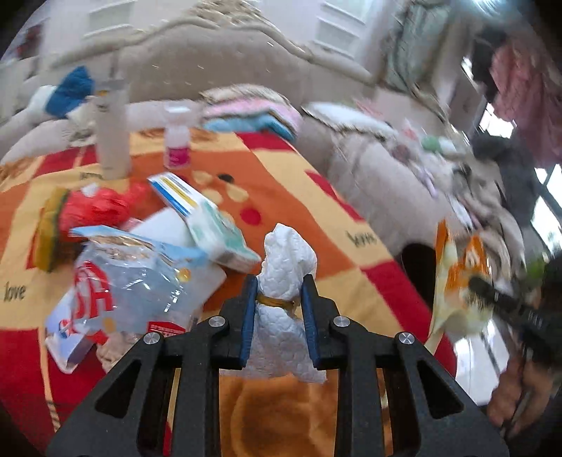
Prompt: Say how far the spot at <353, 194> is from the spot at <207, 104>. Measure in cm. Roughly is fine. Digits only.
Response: 97

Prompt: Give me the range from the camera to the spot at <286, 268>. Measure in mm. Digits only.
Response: 116

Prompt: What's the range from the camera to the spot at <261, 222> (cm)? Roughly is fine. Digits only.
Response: 30

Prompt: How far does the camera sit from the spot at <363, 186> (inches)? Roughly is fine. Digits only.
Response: 42

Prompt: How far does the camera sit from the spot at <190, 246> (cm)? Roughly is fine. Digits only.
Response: 19

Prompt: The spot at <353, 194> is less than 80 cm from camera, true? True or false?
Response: false

